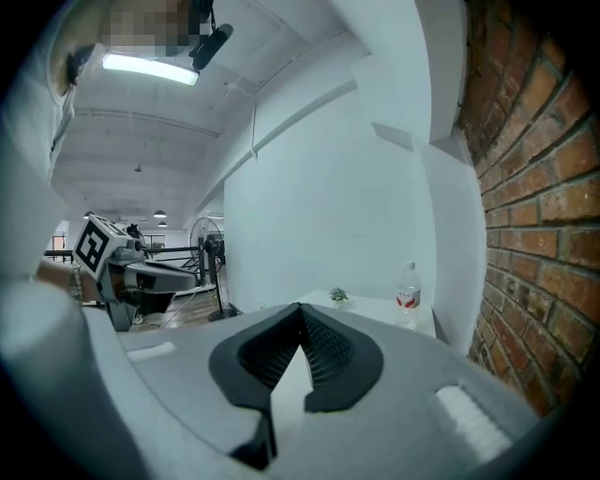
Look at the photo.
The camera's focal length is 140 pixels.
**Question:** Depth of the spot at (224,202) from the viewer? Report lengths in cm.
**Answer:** I'd say 212.6 cm.

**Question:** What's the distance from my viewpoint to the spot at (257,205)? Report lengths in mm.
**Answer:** It's about 1440 mm away.

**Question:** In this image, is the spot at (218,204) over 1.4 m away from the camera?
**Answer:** Yes

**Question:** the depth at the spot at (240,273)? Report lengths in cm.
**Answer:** Approximately 174.5 cm.

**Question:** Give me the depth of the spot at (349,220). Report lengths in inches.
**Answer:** I'd estimate 31.3 in.

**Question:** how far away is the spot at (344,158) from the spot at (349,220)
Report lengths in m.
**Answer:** Estimated: 0.391 m.

